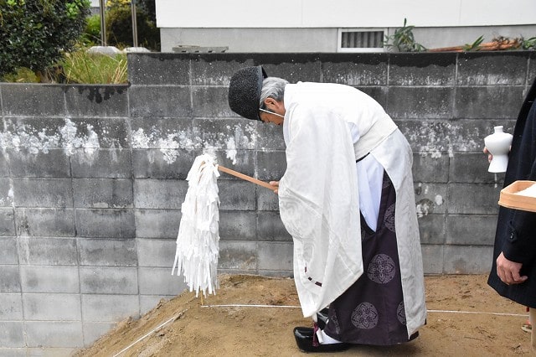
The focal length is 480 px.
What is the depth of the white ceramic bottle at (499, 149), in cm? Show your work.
Opposite edges: (500, 125), (492, 173)
Real span ~ 26.9 cm
Span in pixels = sqrt((500 - 492)**2 + (173 - 125)**2) = 49 px
Depth = focal length * real span / span in pixels = 480 * 26.9 / 49 = 263.5 cm
